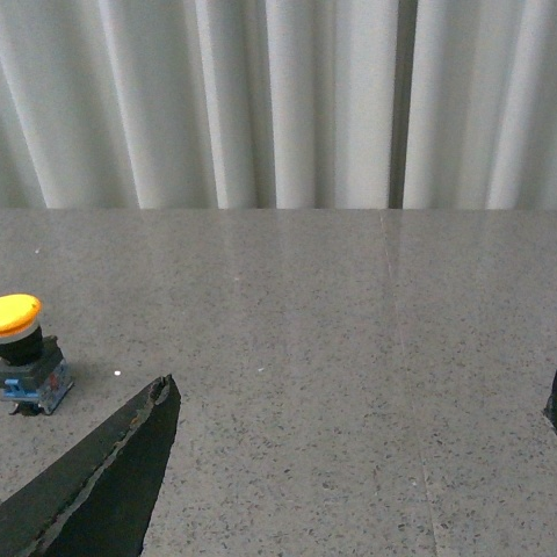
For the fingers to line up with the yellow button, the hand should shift 19.8 cm to the left.
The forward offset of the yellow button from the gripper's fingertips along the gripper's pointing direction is 15.7 cm.
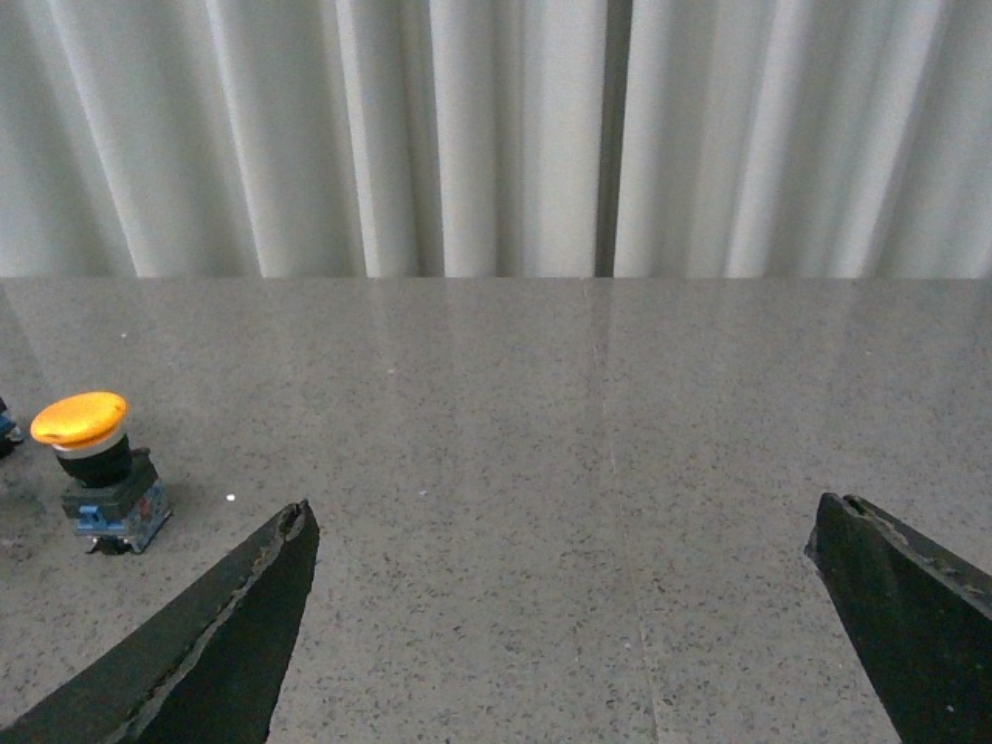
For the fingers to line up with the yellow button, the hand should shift 19.9 cm to the left.
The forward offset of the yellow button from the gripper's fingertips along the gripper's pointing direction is 15.5 cm.
